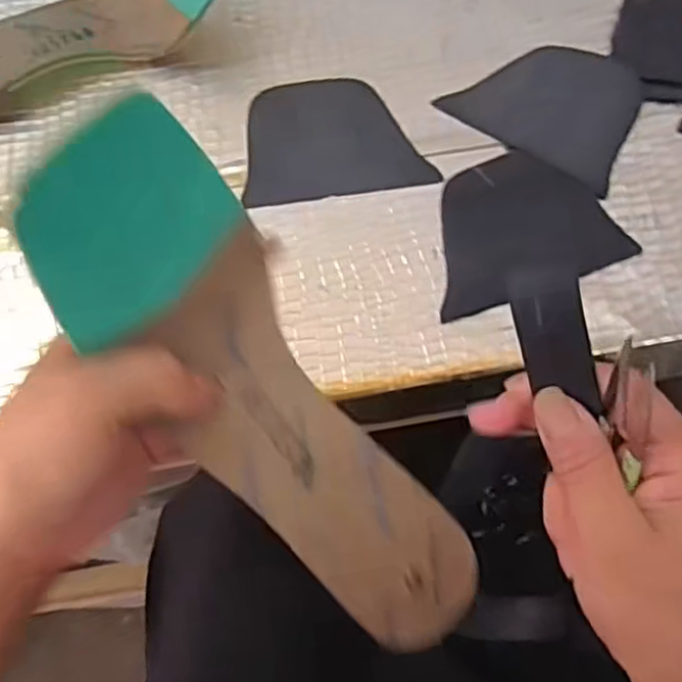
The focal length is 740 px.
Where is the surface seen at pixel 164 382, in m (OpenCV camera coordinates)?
(-0.063, 0.015, 0.267)

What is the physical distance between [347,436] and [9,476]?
0.402 feet

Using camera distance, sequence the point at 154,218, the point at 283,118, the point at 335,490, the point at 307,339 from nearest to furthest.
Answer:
the point at 154,218
the point at 335,490
the point at 307,339
the point at 283,118

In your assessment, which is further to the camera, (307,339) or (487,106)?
(487,106)

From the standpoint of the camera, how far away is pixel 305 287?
0.423 metres

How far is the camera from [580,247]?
43.0 cm

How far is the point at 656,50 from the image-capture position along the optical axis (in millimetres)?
474

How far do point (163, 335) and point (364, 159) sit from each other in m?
0.215

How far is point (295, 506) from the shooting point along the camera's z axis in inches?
11.38

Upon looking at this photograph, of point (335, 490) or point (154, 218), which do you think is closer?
point (154, 218)

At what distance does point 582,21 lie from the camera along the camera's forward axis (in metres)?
0.490

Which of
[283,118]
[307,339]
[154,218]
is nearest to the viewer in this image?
[154,218]

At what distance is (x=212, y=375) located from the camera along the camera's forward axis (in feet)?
0.974

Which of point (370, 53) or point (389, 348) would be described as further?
point (370, 53)

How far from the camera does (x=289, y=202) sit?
44.6cm

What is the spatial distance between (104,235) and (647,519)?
0.217 meters

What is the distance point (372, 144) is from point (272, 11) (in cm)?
12.3

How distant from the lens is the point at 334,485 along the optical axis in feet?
0.961

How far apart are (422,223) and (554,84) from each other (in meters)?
0.133

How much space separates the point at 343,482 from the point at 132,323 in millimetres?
101

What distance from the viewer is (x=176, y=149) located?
0.257 metres

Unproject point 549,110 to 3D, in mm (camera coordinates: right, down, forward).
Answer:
(131, -144, 466)

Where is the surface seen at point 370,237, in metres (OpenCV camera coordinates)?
(0.017, -0.061, 0.437)
